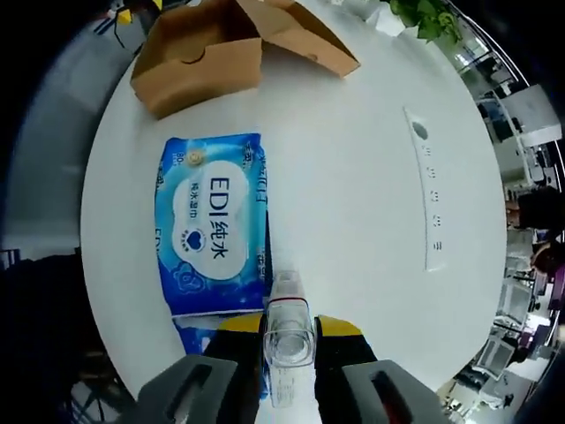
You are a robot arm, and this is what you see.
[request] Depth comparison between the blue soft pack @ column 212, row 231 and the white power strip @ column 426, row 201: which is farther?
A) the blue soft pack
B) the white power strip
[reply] B)
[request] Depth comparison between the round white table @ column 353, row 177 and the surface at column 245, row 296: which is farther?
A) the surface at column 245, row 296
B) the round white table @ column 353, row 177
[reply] B)
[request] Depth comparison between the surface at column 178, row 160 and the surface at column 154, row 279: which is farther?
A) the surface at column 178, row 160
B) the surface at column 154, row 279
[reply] B)
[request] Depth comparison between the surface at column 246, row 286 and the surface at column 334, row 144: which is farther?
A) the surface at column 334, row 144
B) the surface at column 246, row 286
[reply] A)
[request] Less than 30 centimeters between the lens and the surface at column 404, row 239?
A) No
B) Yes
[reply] B)
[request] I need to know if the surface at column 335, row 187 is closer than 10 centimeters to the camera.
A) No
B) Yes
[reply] A)
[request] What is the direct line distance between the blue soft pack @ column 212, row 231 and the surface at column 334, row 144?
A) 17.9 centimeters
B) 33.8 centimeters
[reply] A)
